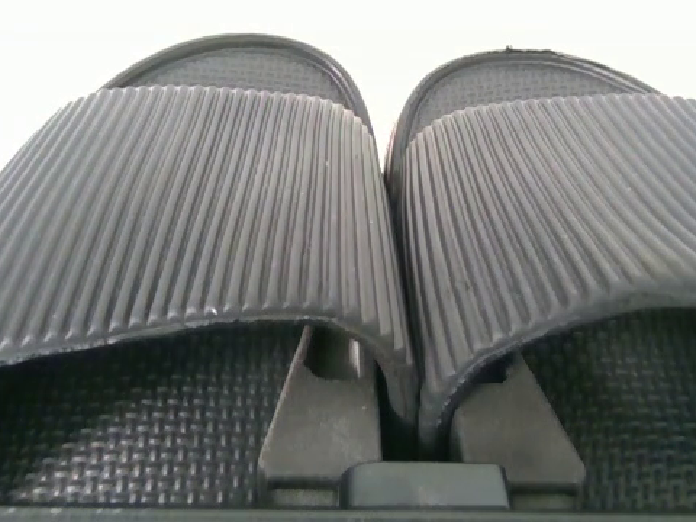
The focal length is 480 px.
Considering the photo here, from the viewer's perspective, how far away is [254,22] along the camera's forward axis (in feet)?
1.195

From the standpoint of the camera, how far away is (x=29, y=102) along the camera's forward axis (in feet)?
1.171

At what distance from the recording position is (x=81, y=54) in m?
0.381

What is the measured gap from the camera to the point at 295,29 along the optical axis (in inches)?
14.04

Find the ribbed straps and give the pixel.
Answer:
[189, 203]
